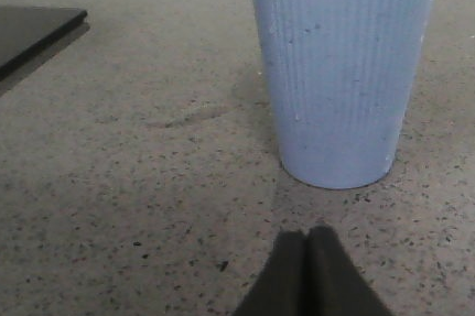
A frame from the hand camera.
- Estimate the camera's range to the pale blue ribbed cup at pixel <342, 52>. Report lengths in metres.
- 0.208 metres
- In which lateral direction, left or right, does the pale blue ribbed cup at pixel <342, 52> sit relative to the gripper?
- right
- How much higher or lower than the tool line is the pale blue ribbed cup at pixel <342, 52>, as seen by the wrist camera (metres)?
- 0.023 metres up
